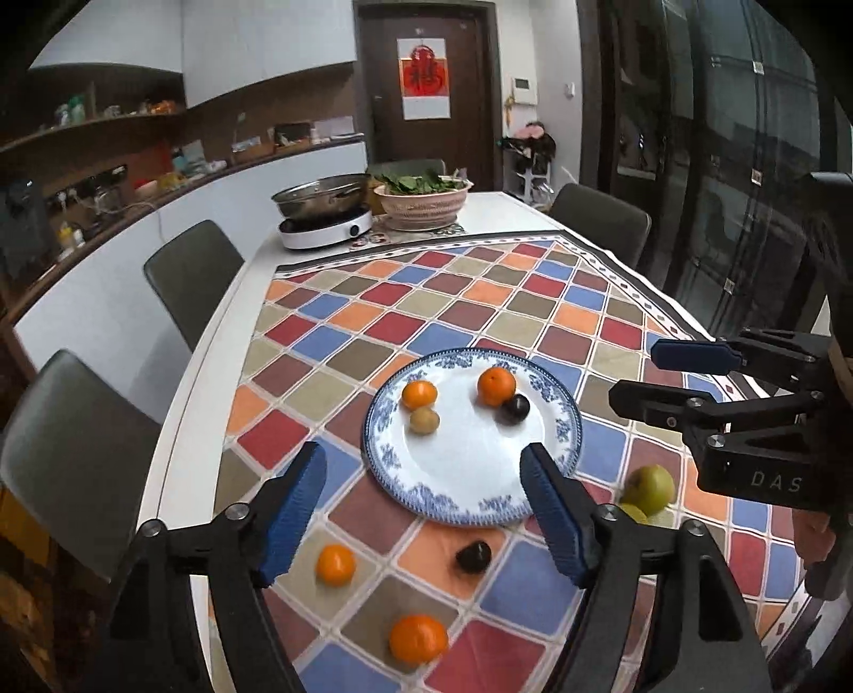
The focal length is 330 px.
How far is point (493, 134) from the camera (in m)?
1.895
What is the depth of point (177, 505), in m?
0.259
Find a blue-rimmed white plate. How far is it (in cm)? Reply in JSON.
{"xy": [457, 475], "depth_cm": 28.4}
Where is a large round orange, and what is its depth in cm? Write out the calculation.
Pixel: (496, 386)
Edges: (480, 397), (511, 373)
Size in the image = √((511 − 480)² + (397 − 373)²) = 39 px
True size ≈ 4.1 cm
Depth = focal length × true size / size in the image = 330 × 4.1 / 39 = 34.7 cm
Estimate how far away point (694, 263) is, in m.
1.069
